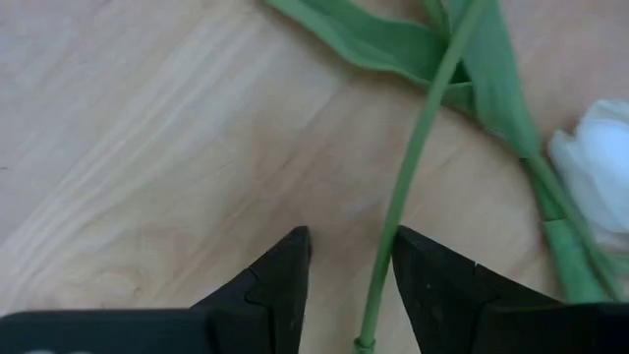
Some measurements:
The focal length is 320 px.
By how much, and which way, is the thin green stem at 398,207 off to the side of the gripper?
right: 16 mm
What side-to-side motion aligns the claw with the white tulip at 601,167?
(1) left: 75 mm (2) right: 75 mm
2
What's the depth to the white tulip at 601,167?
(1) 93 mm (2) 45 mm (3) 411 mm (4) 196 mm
1
